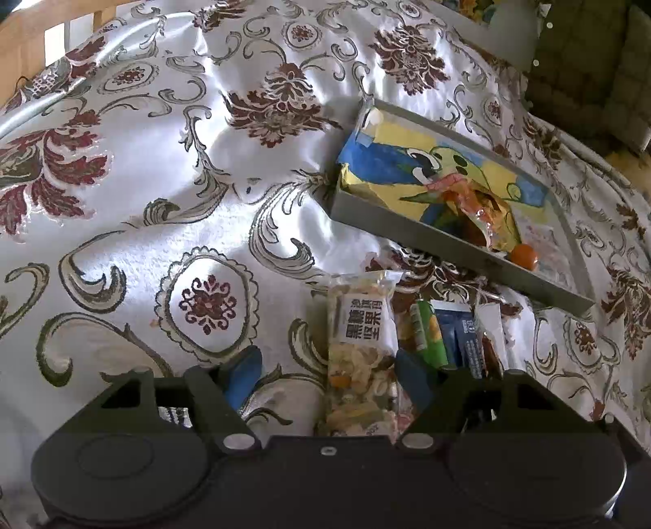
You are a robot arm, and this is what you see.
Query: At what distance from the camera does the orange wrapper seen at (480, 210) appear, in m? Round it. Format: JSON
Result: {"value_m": 0.28}
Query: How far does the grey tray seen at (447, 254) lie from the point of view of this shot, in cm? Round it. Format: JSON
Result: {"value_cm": 28}
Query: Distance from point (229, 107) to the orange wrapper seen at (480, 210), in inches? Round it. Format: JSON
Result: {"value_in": 12}
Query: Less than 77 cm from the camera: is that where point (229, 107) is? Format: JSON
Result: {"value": true}
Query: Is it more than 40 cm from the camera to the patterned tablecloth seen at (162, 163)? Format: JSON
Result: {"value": false}
